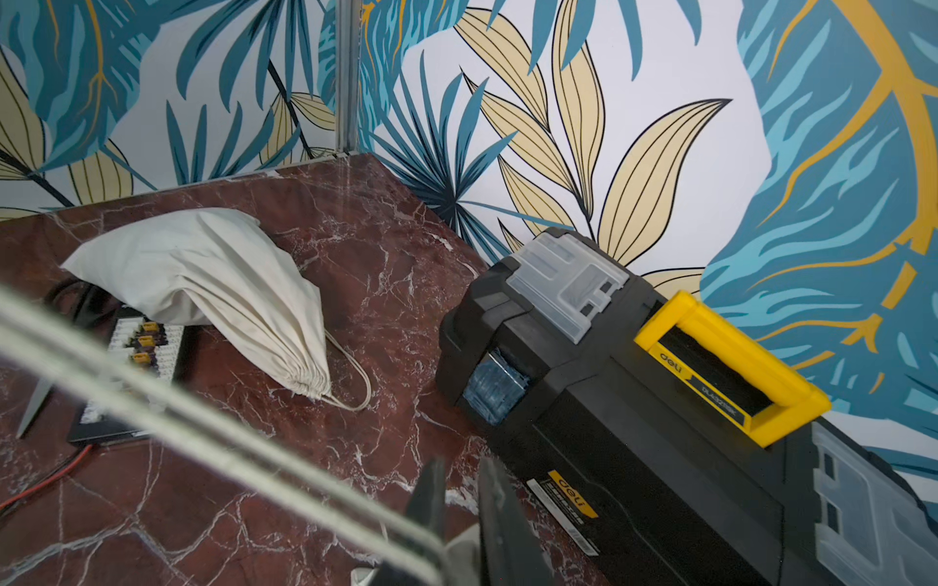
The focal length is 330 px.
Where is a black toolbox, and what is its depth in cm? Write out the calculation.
Position in the image: (635, 406)
Opposite edges: (590, 541), (780, 363)
Apparent size = sqrt((780 - 590)^2 + (541 - 363)^2) = 260 px
Actual size ≈ 22.0 cm
Depth = focal length * actual size / apparent size = 330 * 22.0 / 260 = 27.9 cm
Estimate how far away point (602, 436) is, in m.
0.258
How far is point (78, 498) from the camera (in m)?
0.270
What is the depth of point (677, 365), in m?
0.297
